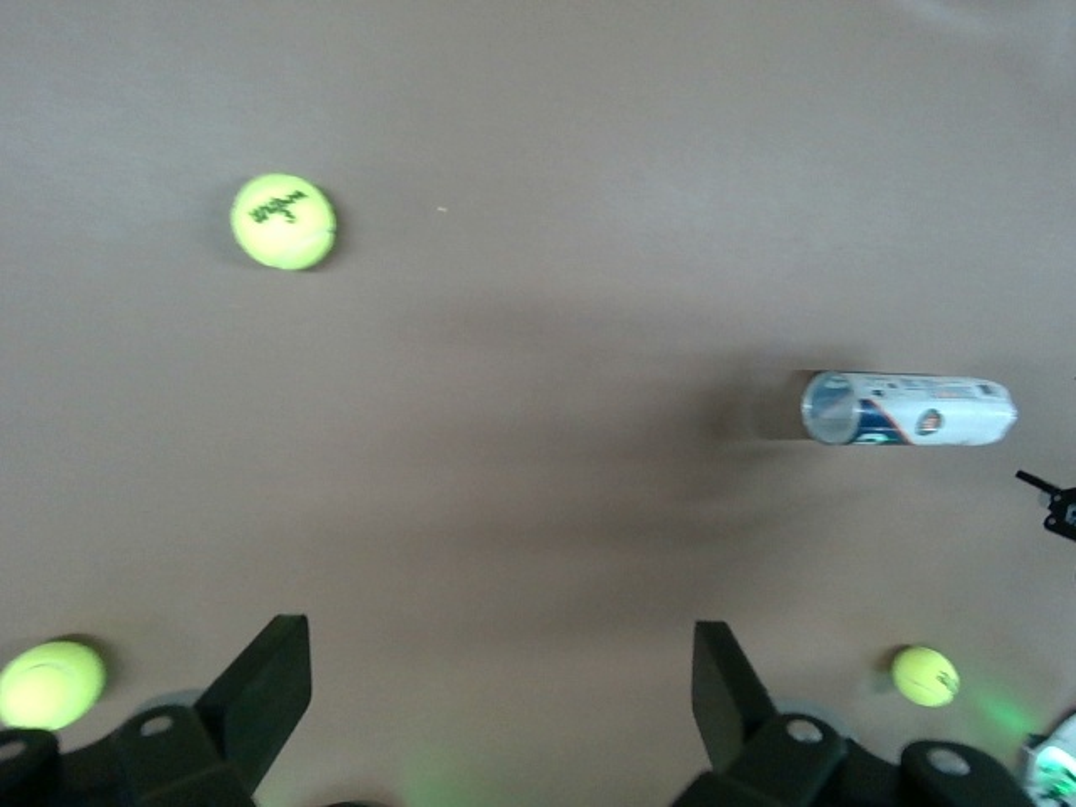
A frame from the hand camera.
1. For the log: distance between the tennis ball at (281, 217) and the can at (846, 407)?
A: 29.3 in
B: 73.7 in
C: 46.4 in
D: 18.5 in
D
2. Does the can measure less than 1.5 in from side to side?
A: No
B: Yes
A
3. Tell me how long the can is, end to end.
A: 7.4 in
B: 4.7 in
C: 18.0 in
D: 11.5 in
A
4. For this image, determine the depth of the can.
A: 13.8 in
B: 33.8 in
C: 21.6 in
C
